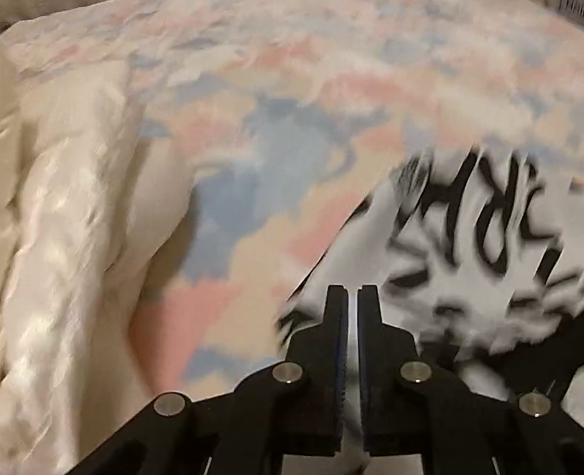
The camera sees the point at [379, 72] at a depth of 46 centimeters.
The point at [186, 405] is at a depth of 7 centimeters.
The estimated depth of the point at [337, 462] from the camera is 18 centimeters.
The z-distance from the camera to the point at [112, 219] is 21 centimeters.
